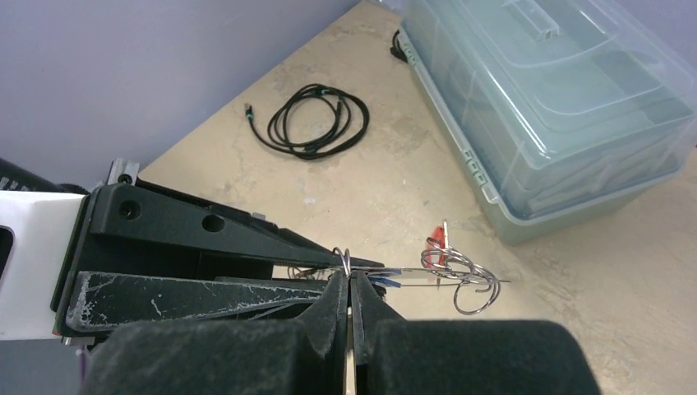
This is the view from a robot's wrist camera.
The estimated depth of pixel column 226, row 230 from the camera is 0.16 metres.
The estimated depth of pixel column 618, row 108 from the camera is 0.34 metres.
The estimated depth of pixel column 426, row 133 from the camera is 0.63 metres.
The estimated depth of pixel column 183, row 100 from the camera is 0.72 metres.
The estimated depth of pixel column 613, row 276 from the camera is 0.47 metres.
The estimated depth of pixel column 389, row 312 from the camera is 0.09 metres.
